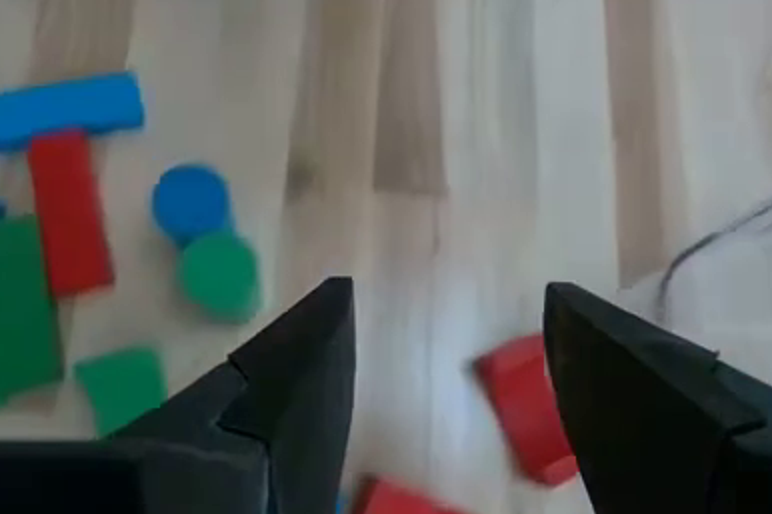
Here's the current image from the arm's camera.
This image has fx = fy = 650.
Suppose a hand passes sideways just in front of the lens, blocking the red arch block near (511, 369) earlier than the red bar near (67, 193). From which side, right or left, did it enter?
right
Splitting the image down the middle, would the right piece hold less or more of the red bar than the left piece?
less
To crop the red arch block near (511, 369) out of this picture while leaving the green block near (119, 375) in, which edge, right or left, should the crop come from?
right
